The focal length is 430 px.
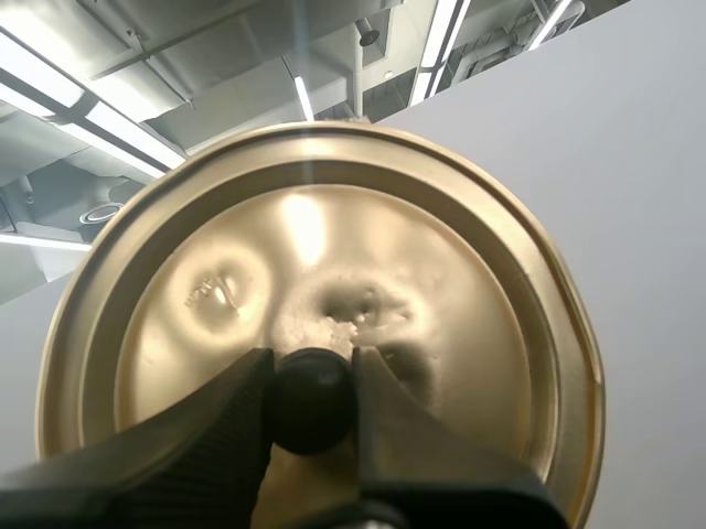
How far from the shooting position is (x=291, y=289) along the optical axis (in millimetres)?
140

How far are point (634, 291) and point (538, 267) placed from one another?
18.5 centimetres

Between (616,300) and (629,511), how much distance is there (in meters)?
0.130

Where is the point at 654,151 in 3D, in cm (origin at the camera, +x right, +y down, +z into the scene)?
(19.4, -7.3, 28.0)

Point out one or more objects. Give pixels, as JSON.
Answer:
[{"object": "gold lid", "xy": [331, 254]}]

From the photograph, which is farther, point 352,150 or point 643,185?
point 643,185

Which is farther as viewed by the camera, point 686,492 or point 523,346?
point 686,492

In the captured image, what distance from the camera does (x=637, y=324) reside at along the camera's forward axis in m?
0.272

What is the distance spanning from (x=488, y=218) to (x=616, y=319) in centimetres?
19.3

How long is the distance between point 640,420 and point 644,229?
122mm

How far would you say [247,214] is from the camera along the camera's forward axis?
14.5 cm

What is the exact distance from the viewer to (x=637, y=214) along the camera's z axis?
27.7 centimetres

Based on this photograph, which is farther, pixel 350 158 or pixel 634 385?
pixel 634 385

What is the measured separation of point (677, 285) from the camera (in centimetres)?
27.3

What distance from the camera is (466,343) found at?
137 mm

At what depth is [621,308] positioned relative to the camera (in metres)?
0.275

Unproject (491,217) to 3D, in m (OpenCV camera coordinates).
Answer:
(0.042, -0.014, 0.137)

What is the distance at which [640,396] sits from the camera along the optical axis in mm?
270
